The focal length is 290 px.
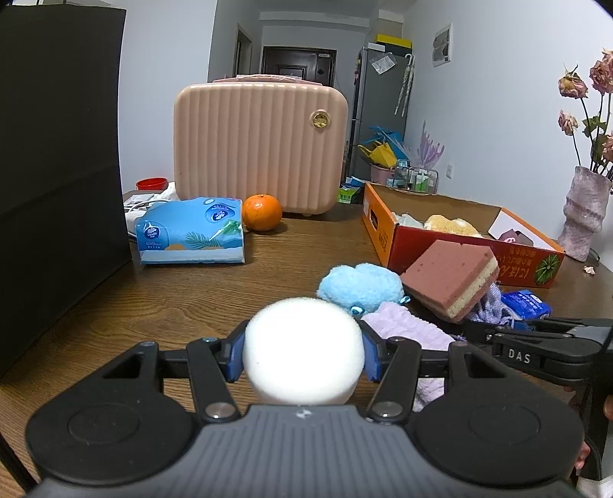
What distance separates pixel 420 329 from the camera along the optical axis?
0.640 feet

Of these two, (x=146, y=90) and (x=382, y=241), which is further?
(x=146, y=90)

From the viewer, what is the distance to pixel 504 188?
1135 millimetres

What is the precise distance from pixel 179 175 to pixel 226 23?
288.0 centimetres

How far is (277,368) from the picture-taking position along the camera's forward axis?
0.10 metres

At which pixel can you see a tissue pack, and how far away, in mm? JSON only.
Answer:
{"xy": [192, 236], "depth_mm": 312}

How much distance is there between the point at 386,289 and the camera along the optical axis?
10.39 inches

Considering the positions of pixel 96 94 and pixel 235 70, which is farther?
pixel 235 70

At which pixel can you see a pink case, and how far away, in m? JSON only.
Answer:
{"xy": [261, 146], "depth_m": 0.446}

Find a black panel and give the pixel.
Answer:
(58,172)

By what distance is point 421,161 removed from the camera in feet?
7.45

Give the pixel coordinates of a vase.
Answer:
[584,217]

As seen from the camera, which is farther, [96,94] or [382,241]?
[382,241]

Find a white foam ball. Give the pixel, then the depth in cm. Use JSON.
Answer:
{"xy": [303, 351], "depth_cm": 10.7}

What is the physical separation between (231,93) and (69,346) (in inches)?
16.56

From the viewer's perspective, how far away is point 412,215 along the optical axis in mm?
545

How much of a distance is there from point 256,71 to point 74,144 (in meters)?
4.54

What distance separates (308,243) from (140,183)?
2.70m

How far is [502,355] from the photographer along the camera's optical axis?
0.511 feet

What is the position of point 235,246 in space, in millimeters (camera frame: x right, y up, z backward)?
(-83, 11, -333)

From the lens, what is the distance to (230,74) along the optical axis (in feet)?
8.89

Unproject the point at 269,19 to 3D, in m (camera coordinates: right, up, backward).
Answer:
(-0.546, 3.657, -3.279)
